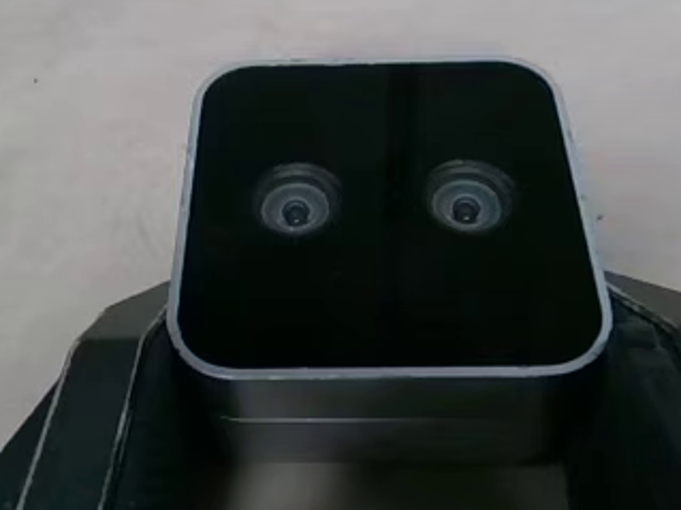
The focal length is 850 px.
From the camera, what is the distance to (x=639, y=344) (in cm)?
7.6

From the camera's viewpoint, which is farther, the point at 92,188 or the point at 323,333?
the point at 92,188

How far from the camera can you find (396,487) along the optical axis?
0.298ft

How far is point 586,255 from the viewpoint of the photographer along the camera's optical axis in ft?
0.272

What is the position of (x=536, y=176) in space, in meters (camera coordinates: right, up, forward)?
(0.021, 0.008, 0.089)

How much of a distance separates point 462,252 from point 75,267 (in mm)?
55

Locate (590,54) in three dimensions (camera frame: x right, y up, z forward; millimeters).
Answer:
(40, 32, 136)

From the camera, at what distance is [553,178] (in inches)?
3.51

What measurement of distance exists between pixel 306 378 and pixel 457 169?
0.092 feet

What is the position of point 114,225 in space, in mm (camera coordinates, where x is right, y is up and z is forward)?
(-31, 4, 115)

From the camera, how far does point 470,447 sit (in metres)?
0.089

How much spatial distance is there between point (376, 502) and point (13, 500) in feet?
0.134

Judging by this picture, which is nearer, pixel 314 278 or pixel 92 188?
pixel 314 278

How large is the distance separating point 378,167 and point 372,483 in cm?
3.4

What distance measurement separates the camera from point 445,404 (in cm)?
8.1

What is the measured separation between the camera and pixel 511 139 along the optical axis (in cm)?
9.2

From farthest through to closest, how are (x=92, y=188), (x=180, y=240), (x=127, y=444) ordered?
(x=92, y=188), (x=180, y=240), (x=127, y=444)

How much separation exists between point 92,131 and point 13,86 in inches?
0.73

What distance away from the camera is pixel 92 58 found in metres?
0.137

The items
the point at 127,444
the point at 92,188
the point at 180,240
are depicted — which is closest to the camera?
the point at 127,444

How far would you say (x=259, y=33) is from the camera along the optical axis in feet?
0.457

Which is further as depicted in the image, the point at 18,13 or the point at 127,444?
the point at 18,13

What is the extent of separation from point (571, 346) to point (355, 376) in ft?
0.065
